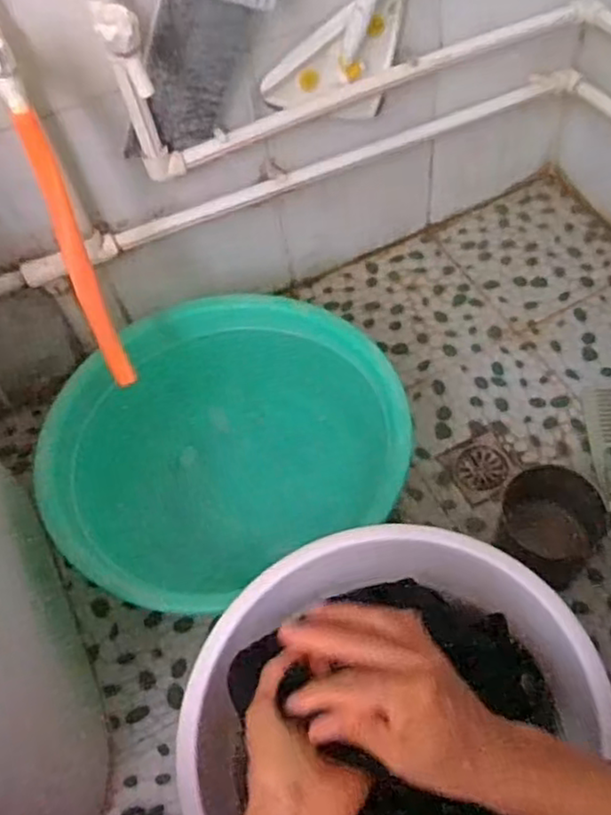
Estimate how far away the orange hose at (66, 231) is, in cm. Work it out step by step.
Opposite edges: (24, 110), (125, 387)
Physical size ~ 34.0 cm
Size in the image = sqrt((125 - 24)**2 + (387 - 110)**2) = 295 px
Focal length ~ 680 px
Distance from the camera = focal length * physical size / size in the image = 680 * 34.0 / 295 = 78.4 cm
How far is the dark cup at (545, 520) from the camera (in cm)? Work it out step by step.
Opposite edges: (506, 485), (594, 552)
Physical size ~ 15.5 cm
Size in the image = sqrt((594 - 506)**2 + (552 - 485)**2) = 111 px
Distance from the camera = focal length * physical size / size in the image = 680 * 15.5 / 111 = 95.0 cm
